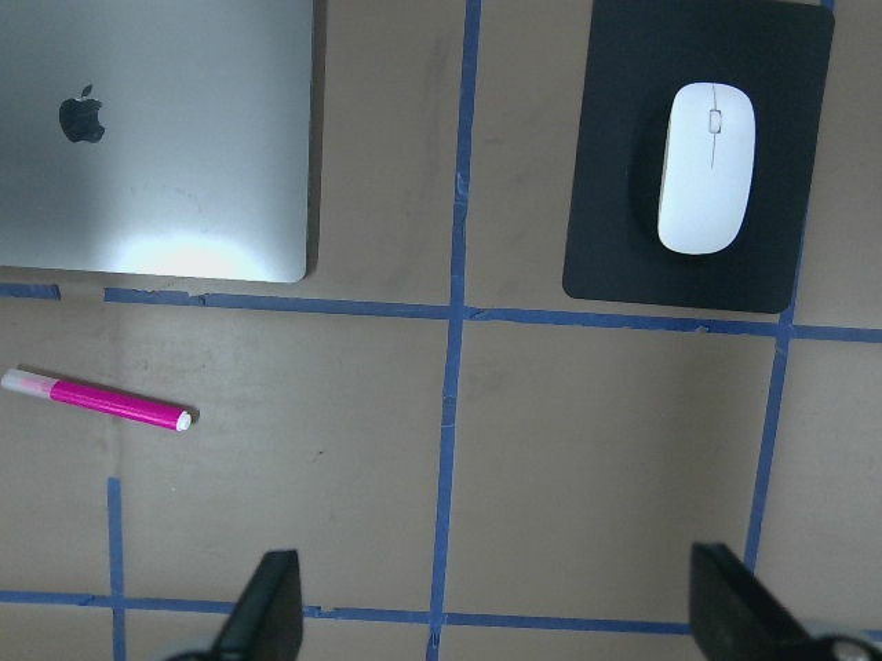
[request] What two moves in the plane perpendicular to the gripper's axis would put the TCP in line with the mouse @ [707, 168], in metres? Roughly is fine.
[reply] 0.16 metres right, then 0.13 metres up
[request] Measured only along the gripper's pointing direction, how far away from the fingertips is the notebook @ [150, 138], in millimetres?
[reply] 290 millimetres
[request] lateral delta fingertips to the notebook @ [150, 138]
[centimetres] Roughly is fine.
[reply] 21 centimetres left
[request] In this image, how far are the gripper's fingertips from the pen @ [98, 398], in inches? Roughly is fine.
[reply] 16 inches
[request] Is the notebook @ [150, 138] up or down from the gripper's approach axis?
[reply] up
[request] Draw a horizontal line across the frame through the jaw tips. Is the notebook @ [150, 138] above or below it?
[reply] above
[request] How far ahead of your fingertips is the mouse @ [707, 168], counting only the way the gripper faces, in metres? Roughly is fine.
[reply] 0.28 metres
